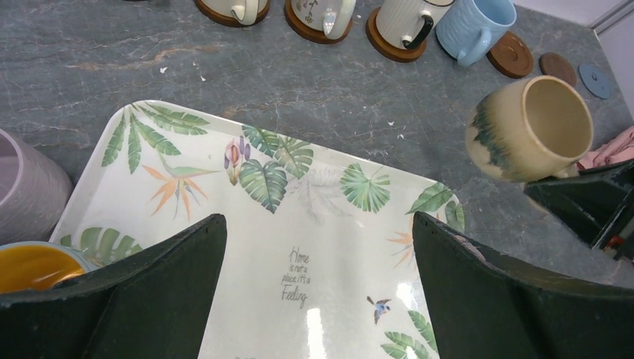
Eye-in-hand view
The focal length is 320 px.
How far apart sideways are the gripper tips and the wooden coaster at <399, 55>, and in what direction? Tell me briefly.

Probably 5.1 in to the right.

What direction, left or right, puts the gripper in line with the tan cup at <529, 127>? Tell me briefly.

Right, as far as I can tell.

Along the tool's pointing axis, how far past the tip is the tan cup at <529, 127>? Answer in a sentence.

I'd say 5.3 in.

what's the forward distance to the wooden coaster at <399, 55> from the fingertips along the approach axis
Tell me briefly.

Around 15.9 in forward.

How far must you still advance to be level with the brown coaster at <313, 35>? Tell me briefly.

Approximately 15.4 in.

